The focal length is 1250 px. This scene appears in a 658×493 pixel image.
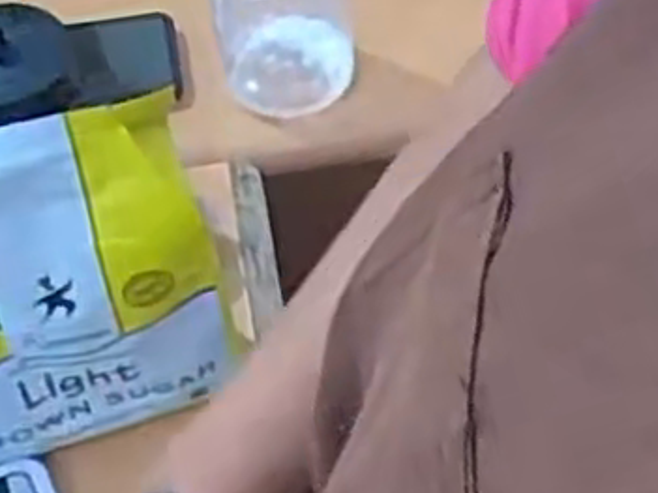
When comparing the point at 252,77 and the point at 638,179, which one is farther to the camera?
the point at 252,77

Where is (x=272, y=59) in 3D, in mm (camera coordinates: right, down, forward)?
(-39, -130, 867)

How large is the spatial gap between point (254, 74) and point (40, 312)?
0.973ft

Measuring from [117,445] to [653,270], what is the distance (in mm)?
513

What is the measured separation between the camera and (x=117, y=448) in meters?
0.694

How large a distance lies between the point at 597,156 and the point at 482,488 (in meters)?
0.067

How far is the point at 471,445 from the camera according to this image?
9.46 inches

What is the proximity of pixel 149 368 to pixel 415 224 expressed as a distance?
14.69 inches

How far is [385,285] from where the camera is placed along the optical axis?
32.5cm

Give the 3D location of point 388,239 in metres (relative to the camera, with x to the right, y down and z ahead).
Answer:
(0.016, -0.002, 0.333)

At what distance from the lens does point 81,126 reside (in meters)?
0.567

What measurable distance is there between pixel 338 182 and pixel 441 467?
22.90 inches

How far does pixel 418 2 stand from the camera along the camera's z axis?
1002 mm

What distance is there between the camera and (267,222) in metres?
0.788

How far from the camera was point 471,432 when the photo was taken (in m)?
0.241

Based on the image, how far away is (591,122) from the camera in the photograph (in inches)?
9.55

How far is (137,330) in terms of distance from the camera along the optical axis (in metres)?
0.629

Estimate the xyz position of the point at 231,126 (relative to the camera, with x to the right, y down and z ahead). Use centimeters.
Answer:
(-6.3, -7.9, 82.2)

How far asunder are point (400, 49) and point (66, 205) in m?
0.470
